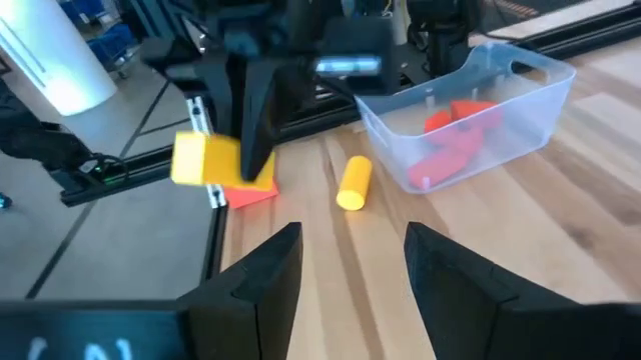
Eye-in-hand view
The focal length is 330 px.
Query: Give the lateral move that would center the gripper on the red block at pixel (x=241, y=198).
Result: left: 11.3 centimetres
Query: In the direction the fingers point, how far is the red block at pixel (x=241, y=198) ahead of the jaws?
Result: approx. 27.3 centimetres
Query: How much space is there between your fingertips and the yellow cylinder at pixel (x=355, y=183)?
Result: approx. 24.8 centimetres
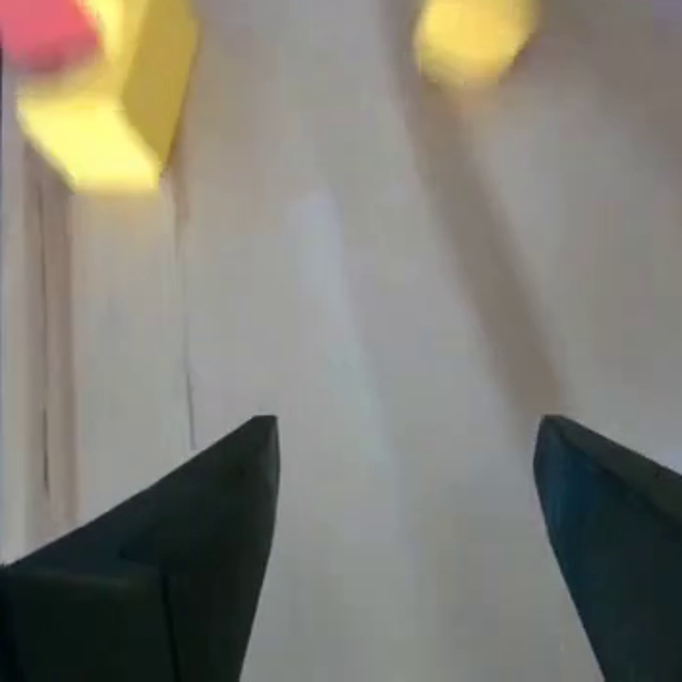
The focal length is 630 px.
Query: Give the lateral move that would center the gripper on the block at pixel (x=480, y=18).
Result: right: 2.5 centimetres
Query: In the direction the fingers point, how far is the block at pixel (x=480, y=18) ahead of the jaws?
Result: approx. 9.4 centimetres
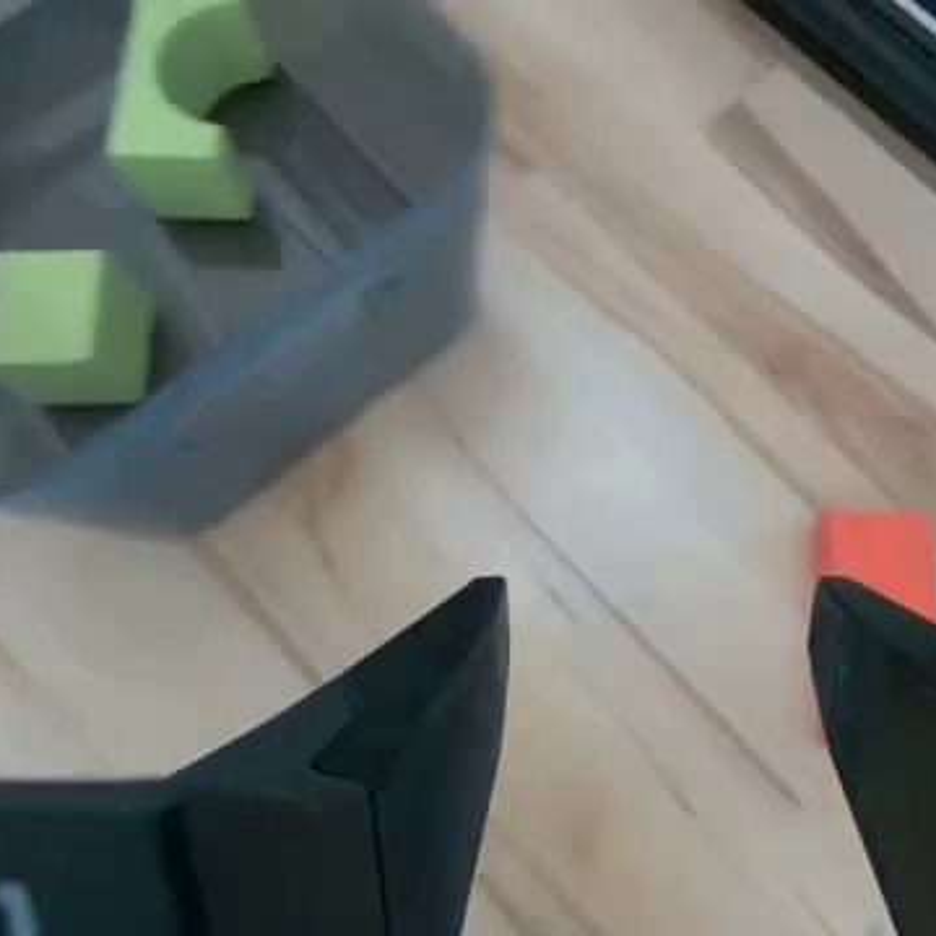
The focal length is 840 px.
Query: Give the lateral move that would center the gripper on the green block at pixel (x=66, y=310).
Result: left: 14.0 centimetres
Query: In the direction the fingers point, how far is the green block at pixel (x=66, y=310) ahead of the jaws?
Result: approx. 11.2 centimetres
